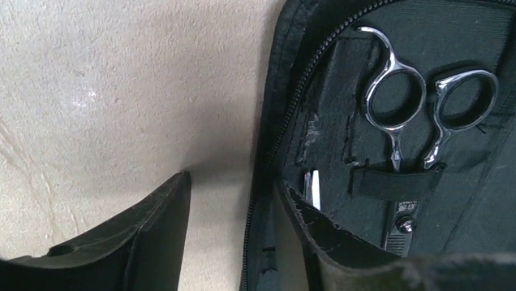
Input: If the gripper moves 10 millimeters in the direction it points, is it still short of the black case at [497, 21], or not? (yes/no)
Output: yes
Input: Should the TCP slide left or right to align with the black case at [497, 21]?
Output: right
